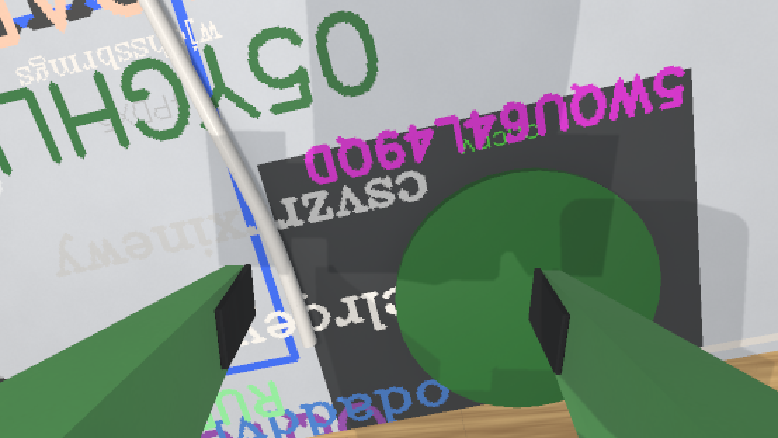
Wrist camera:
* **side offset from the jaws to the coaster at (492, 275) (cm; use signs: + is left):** -3.4
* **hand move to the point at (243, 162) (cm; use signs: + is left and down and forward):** (+4.8, -2.5, +3.7)
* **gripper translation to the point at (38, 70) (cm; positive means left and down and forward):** (+10.9, -5.3, +3.9)
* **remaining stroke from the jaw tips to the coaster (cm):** 3.5
